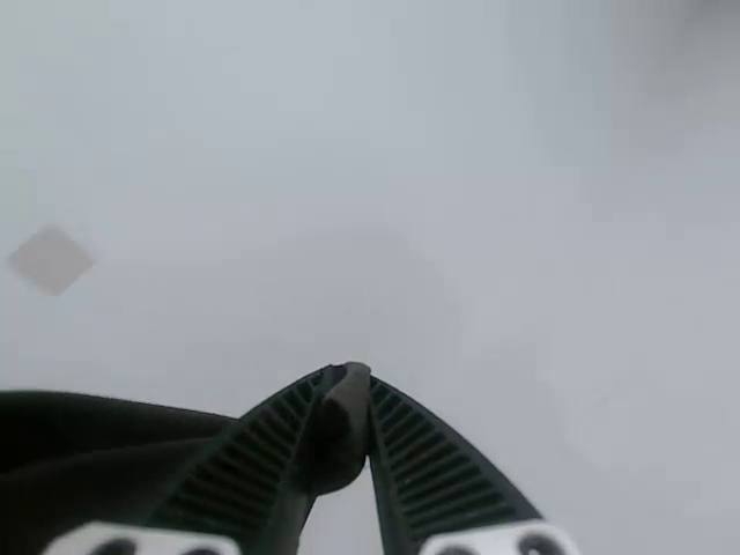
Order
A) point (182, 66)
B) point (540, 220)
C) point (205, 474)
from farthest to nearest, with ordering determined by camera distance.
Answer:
point (540, 220) > point (182, 66) > point (205, 474)

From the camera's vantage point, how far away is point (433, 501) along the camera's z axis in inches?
3.36

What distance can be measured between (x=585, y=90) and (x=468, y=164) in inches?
3.59

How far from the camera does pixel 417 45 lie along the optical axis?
32.2 cm

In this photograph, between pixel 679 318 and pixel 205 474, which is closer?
pixel 205 474

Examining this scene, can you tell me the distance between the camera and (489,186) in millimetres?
335

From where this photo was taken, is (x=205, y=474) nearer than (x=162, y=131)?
Yes

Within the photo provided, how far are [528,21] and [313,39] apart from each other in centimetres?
13.6

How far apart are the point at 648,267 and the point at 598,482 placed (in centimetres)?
15.2

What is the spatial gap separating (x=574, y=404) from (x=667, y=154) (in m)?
0.18

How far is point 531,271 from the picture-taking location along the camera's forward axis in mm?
343

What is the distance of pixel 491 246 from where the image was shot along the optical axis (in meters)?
0.34

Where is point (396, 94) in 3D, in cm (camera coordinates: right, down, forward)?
(0.9, -11.3, 32.2)

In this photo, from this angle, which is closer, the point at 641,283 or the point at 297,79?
the point at 297,79

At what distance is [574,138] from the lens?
0.34 metres

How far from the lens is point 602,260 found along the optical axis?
35.0cm

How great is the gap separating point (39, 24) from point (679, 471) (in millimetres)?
497

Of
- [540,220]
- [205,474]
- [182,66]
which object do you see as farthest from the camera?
[540,220]

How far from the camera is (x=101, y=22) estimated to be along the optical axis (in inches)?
11.72

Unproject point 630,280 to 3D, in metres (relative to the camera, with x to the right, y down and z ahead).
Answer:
(0.169, 0.001, 0.353)

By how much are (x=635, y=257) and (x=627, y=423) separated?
0.12 metres

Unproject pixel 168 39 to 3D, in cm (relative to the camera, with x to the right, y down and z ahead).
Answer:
(-12.3, -13.7, 30.2)

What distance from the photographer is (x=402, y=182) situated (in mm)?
326
